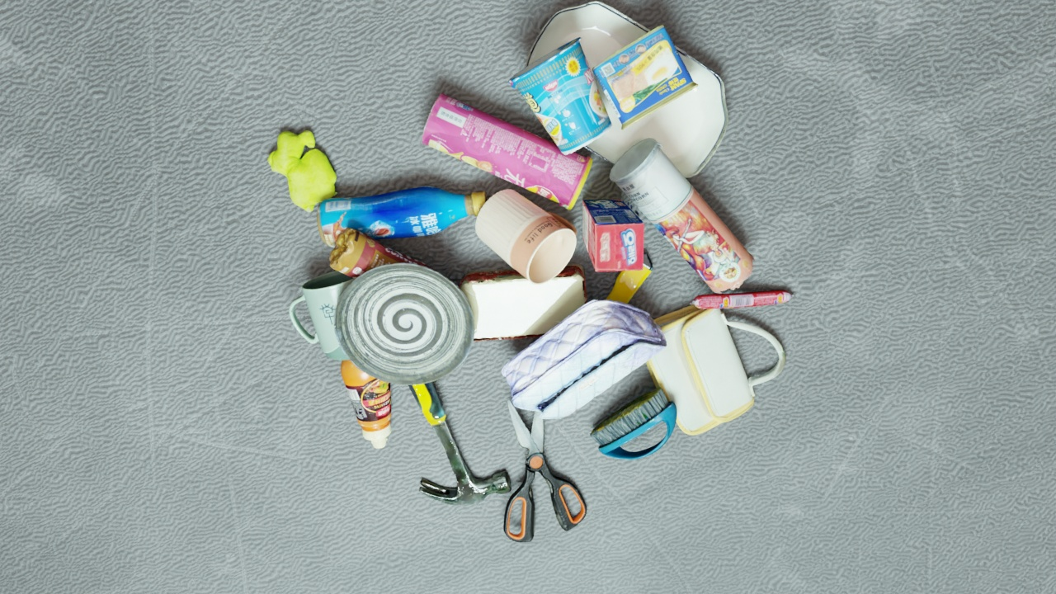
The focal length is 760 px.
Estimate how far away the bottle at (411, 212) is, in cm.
99.2
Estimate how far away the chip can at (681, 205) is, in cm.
95.4
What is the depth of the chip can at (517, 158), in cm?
96.5
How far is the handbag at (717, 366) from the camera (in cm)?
102.8
